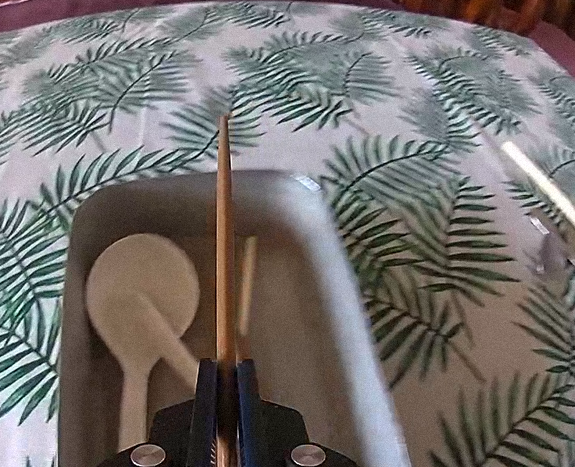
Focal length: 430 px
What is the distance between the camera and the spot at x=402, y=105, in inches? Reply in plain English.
Relative to the camera, the spot at x=402, y=105 sits at a depth of 14.9 in.
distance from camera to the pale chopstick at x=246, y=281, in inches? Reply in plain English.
From the lens, the pale chopstick at x=246, y=281 is about 8.9 in away.
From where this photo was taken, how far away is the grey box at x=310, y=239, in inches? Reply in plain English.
The photo places the grey box at x=310, y=239 at a depth of 8.8 in.
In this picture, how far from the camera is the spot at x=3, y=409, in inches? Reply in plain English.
Measured from the camera, the spot at x=3, y=409 is 6.4 in away.
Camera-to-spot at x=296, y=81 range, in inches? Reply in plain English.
From where the picture was taken, the spot at x=296, y=81 is about 14.9 in away.
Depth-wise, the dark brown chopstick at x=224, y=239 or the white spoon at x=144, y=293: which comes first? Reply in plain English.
Comparing the dark brown chopstick at x=224, y=239 with the white spoon at x=144, y=293, the nearer to the camera is the dark brown chopstick.
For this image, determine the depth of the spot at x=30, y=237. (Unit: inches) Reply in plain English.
From the lens, the spot at x=30, y=237 is about 9.1 in away.
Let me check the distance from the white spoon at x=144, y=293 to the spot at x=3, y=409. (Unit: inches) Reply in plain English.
The 3D distance between the white spoon at x=144, y=293 and the spot at x=3, y=409 comes to 3.8 in.
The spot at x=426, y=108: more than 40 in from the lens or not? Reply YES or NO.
NO
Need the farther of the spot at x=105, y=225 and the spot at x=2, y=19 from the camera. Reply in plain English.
Between the spot at x=105, y=225 and the spot at x=2, y=19, the one lying at greater depth is the spot at x=2, y=19.
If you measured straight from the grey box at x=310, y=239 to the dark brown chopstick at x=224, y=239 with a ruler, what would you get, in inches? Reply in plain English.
The distance from the grey box at x=310, y=239 to the dark brown chopstick at x=224, y=239 is 3.5 in.
